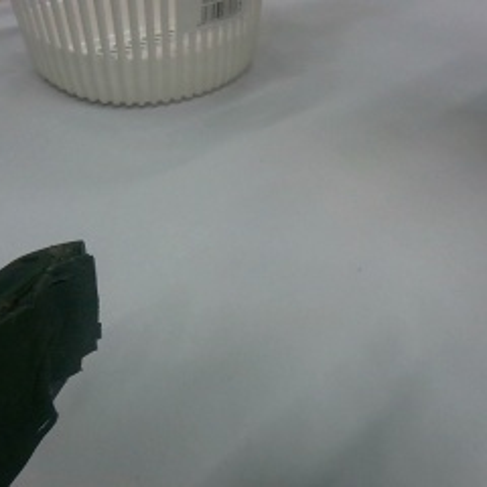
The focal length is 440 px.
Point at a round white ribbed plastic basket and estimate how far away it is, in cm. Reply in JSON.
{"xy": [122, 51], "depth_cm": 23.2}
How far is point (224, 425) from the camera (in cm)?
14.4
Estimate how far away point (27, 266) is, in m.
0.074
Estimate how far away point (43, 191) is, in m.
0.206
